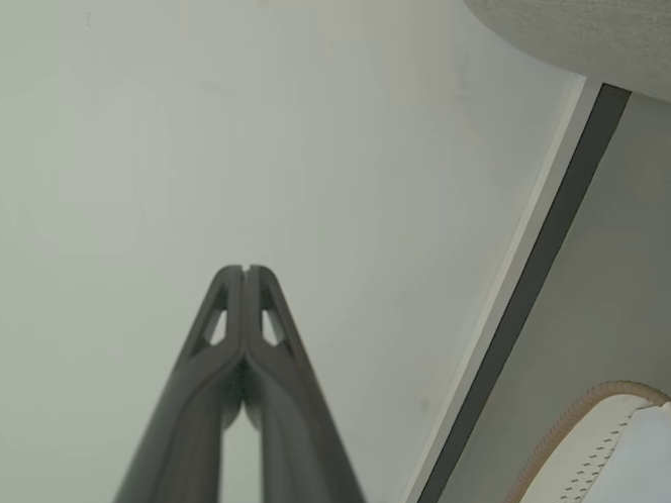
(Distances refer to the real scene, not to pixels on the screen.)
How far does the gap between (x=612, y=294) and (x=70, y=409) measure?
29.38 inches

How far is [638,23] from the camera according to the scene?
0.789 ft

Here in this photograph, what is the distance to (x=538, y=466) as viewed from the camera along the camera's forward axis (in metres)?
0.525

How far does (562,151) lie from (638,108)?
9.1cm

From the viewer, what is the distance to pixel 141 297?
617 millimetres

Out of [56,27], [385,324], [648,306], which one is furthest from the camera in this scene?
[385,324]

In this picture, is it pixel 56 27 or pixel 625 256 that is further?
pixel 625 256

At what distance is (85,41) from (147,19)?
0.068 m

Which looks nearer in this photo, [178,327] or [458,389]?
[178,327]

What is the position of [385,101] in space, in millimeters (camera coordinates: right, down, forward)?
(53, -171, 572)

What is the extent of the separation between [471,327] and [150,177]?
511 mm

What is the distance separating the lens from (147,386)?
2.254 feet

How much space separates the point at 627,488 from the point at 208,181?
53.2 cm

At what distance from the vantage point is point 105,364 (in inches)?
25.71

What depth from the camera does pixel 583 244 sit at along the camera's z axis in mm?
689

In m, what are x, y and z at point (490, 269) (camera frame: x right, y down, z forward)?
(0.209, 0.023, 0.724)

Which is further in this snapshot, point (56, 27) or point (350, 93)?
point (350, 93)

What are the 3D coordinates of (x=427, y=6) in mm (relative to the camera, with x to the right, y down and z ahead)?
(94, -258, 533)

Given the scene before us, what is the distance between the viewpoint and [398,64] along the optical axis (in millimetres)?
555

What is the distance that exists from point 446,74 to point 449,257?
0.795 ft

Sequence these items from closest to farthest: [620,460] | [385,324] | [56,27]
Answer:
1. [56,27]
2. [620,460]
3. [385,324]

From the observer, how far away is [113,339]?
25.06 inches

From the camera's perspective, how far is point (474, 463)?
0.864m
